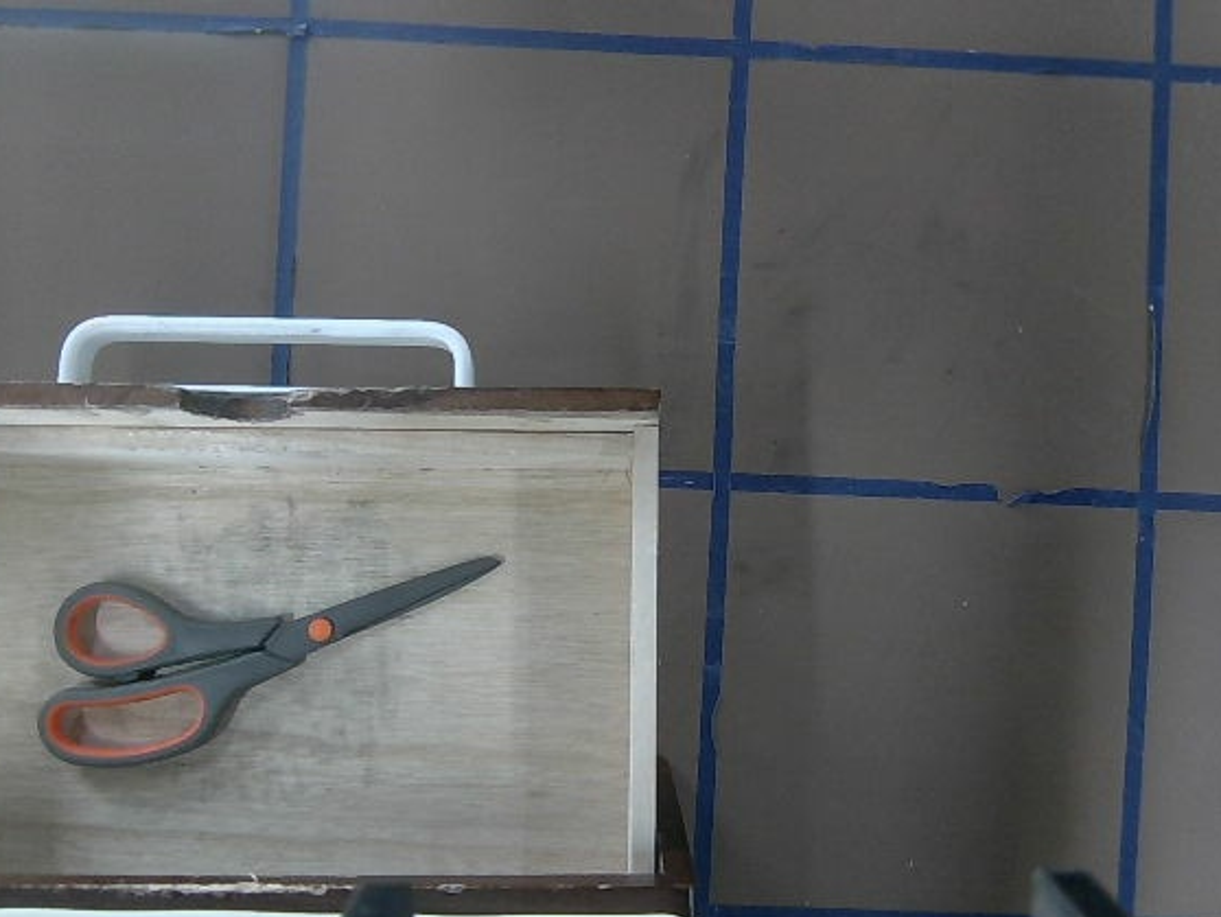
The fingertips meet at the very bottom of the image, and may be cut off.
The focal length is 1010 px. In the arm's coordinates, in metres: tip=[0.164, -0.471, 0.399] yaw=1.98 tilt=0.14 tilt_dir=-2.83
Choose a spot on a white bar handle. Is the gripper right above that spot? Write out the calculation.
White bar handle: at (95, 333)
Going straight down, the gripper lands at: (657, 667)
Offset right in the image ≈ -0.232 m
Offset up in the image ≈ 0.153 m
Image right, in the arm's axes = (cos(yaw), sin(yaw)) = (cos(1.98), sin(1.98)) = (-0.398, 0.917)
Image up, in the arm's axes = (-sin(yaw), cos(yaw)) = (-0.917, -0.398)
Move = offset right × image right + offset up × image up = -0.232 × (-0.398, 0.917) + 0.153 × (-0.917, -0.398) = (-0.048, -0.274) m
Target = tip + move = (0.164, -0.471) + (-0.048, -0.274) = (0.116, -0.745) m
Length of the move = √((-0.048)² + (-0.274)²) = 0.278 m
Lined up (within 0.02 m)? 0.278 ≥ 0.02, so no
